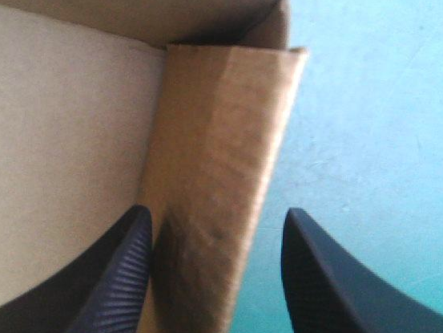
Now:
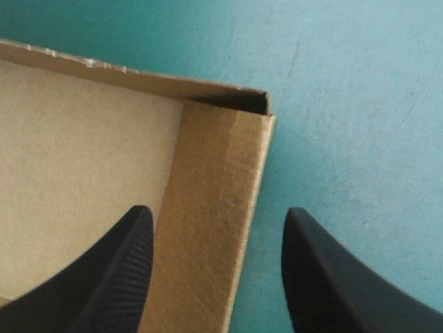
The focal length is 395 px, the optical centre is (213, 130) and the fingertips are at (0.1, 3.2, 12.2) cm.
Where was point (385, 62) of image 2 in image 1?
out of view
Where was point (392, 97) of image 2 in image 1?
[395, 31]
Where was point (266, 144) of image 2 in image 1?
[284, 116]
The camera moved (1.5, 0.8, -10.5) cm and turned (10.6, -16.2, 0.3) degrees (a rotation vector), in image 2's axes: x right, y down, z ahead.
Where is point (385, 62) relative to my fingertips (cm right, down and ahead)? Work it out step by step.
Match in image 1: out of view, so can't triangulate
Depth ≈ 26.3 cm
Right of the camera = (x - centre x) · depth / focal length = (385 - 213) · 26.3 / 395 = 11.5 cm
Down from the camera = (y - centre y) · depth / focal length = (62 - 130) · 26.3 / 395 = -4.5 cm
From the fingertips = (right, down, depth) - fingertips = (11.5, -4.5, 26.3) - (0.1, 3.2, 12.2) = (11.4, -7.7, 14.1) cm
Between the fingers? no
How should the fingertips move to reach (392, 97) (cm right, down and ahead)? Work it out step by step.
Match in image 1: (395, 31)
Lens distortion: small
Without the rotation = (395, 31) rotated by (-10.6, 16.2, -0.3) degrees = (546, 93)
Disparity in x = 546 - 392 = 154 px
Pixels from centre = 546 - 213 = 333 px
Depth = (focal length · move right - pixels from centre · move ahead) / disparity = (395 · 1.5 - 333 · (-10.5)) / 154 = (592.5 - (-3496.5)) / 154 = 4089 / 154 = 26.6 cm
Right of the camera ≈ 11.9 cm
Down from the camera ≈ -2.2 cm
From the fingertips = (right, down, depth) - fingertips = (11.9, -2.2, 26.6) - (0.1, 3.2, 12.2) = (11.8, -5.4, 14.4) cm
Between the fingers? no
